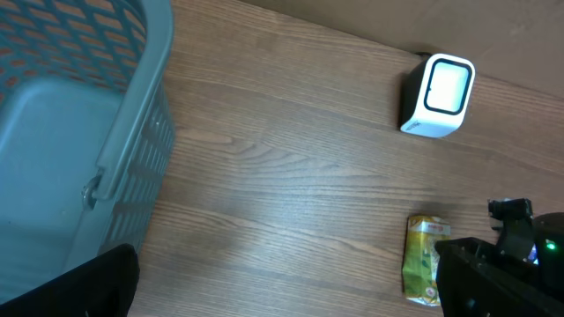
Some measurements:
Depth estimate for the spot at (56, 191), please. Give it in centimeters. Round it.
41 cm.
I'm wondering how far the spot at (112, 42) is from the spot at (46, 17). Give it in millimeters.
66 mm.
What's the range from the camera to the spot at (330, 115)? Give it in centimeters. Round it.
51 cm.
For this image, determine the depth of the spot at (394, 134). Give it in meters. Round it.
0.52 m.
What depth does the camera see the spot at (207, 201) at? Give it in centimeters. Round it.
45 cm.
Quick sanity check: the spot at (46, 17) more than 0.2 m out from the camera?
Yes.
